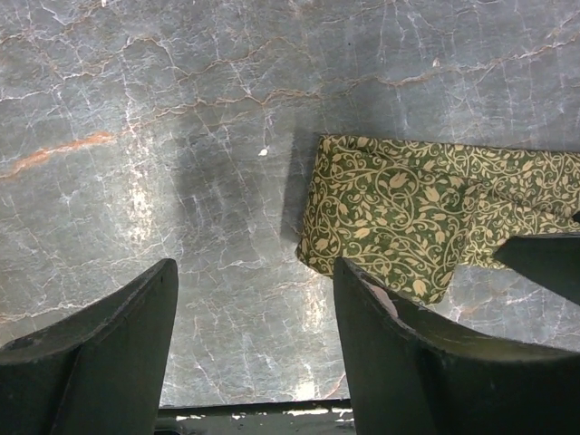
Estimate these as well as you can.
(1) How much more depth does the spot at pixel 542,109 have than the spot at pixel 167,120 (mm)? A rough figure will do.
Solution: About 40 mm.
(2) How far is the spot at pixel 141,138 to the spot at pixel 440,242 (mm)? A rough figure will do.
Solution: About 154 mm.
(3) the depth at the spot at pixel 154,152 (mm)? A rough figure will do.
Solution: About 202 mm.
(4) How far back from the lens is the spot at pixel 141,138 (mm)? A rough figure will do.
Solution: About 199 mm.
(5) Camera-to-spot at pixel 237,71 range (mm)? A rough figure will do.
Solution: About 201 mm.
